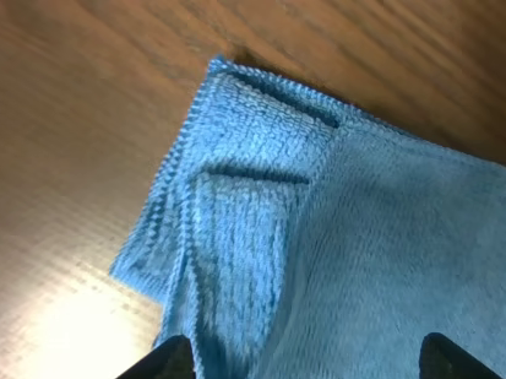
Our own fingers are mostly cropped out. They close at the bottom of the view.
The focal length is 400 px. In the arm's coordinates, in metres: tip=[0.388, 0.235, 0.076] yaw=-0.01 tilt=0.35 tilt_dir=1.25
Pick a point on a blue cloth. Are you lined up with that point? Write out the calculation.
Blue cloth: at (333, 239)
Going straight down, the gripper lands at: (286, 300)
Error right in the picture: about 0.018 m
Error up in the picture: about 0.021 m
Picture right, in the arm's axes = (cos(yaw), sin(yaw)) = (cos(-0.01), sin(-0.01)) = (1.000, -0.010)
Picture up, in the arm's axes = (-sin(yaw), cos(yaw)) = (0.010, 1.000)
Move = error right * picture right + error up * picture up = 0.018 * (1.000, -0.010) + 0.021 * (0.010, 1.000) = (0.018, 0.021) m
Goal = tip + move = (0.388, 0.235) + (0.018, 0.021) = (0.406, 0.256) m
Distance to move = sqrt(0.018^2 + 0.021^2) = 0.028 m
Lined up (within 0.02 m)? 0.028 >= 0.02, so no
